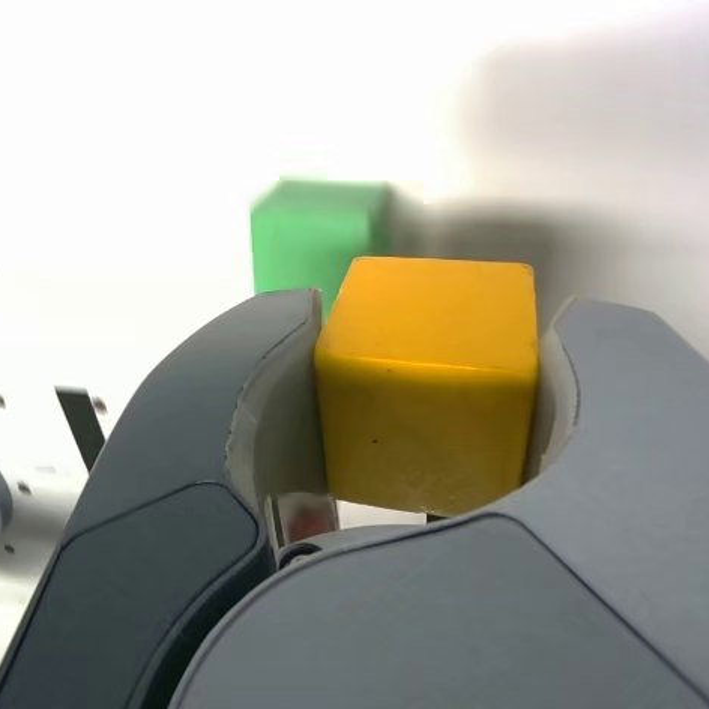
For a vector drawn from the yellow cube at column 425, row 356 to the green cube at column 313, row 227 in image coordinates, does its horizontal component point right or left?
=> left
If your eyes travel up the frame, which of the yellow cube at column 425, row 356 or the green cube at column 313, row 227 is the final one they meet?
=> the green cube
Supposing the image were spun a quarter turn four times, would the yellow cube at column 425, row 356 lie to the left or right of the green cube at column 313, row 227?
=> right
If the items were listed from top to bottom as they appear in the image, would the green cube at column 313, row 227 come after the yellow cube at column 425, row 356?
=> no
